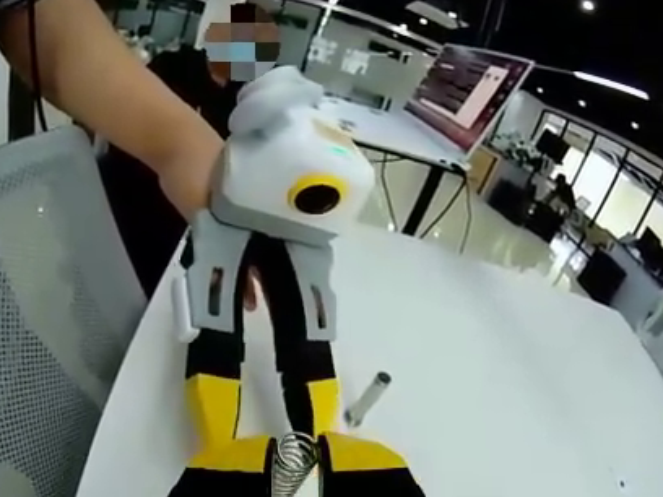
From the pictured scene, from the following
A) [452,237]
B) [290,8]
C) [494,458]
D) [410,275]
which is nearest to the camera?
[494,458]

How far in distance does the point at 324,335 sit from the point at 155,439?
13.5 cm

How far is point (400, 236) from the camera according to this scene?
60.2 centimetres

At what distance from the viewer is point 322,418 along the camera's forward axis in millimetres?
162

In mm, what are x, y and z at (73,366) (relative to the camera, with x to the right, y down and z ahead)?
(-179, 79, 181)

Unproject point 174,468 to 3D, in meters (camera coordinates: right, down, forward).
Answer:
(-0.096, 0.138, 0.168)

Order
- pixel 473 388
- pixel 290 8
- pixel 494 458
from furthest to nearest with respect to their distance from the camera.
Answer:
1. pixel 290 8
2. pixel 473 388
3. pixel 494 458

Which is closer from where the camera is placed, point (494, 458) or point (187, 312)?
point (187, 312)

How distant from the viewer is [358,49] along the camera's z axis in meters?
4.600

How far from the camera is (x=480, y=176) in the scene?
14.809 ft

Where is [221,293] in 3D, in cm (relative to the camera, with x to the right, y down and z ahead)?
(-5.3, 2.1, 16.0)

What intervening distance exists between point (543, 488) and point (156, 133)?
1.515 feet

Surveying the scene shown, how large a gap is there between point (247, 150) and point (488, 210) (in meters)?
4.848

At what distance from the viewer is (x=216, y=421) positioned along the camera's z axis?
0.130 m

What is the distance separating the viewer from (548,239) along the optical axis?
4.328m

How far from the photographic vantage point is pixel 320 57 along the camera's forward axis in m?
4.663

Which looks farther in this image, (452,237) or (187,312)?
(452,237)

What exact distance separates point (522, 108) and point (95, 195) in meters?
6.303

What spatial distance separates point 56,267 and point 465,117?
66.9 centimetres

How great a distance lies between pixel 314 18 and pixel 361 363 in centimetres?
543.7

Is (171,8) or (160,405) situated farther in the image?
(171,8)

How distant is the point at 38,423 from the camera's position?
135 millimetres

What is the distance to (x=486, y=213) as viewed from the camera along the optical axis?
4.301 m
